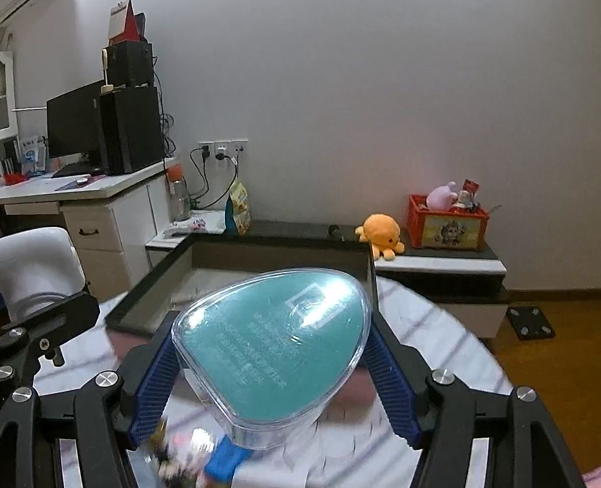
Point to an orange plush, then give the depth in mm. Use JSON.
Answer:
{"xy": [380, 235], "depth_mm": 1116}

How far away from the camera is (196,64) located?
1193 mm

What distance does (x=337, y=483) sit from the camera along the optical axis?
0.603 ft

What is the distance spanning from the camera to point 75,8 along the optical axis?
3.512 feet

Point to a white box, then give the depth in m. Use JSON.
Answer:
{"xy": [273, 484], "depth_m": 0.162}

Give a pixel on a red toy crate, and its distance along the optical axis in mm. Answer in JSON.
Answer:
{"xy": [449, 224], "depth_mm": 1138}

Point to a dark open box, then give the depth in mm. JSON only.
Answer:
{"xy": [248, 255], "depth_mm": 465}

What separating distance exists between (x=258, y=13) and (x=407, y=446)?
1.452 metres

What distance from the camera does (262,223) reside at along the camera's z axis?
1448 mm

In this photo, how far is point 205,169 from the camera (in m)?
1.395

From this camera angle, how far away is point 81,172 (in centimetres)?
123.1

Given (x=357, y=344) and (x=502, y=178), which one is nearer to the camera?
(x=357, y=344)

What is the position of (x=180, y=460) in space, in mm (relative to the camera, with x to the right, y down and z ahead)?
(-84, 161, 179)

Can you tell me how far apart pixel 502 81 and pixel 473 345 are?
130.0cm

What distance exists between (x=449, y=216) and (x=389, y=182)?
314 millimetres

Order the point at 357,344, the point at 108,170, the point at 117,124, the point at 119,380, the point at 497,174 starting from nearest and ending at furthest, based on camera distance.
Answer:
1. the point at 119,380
2. the point at 357,344
3. the point at 117,124
4. the point at 108,170
5. the point at 497,174

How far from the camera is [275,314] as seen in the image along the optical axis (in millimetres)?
98

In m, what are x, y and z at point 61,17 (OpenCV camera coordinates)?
(-1.410, -1.392, 1.093)

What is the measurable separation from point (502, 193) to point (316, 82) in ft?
3.232

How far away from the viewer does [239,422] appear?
0.235 feet

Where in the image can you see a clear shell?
(273, 346)

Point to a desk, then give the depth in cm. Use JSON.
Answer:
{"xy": [85, 189], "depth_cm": 95.8}

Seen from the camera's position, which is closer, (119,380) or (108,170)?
(119,380)
